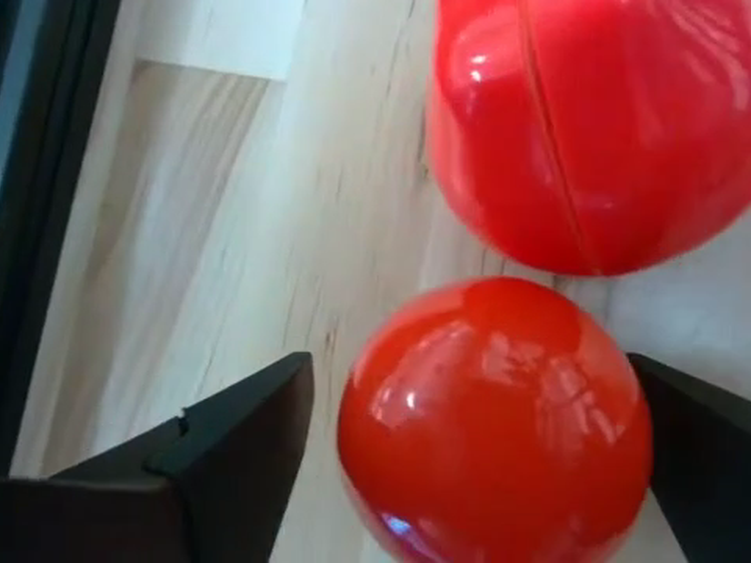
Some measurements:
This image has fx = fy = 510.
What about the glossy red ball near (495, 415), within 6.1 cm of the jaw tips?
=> yes
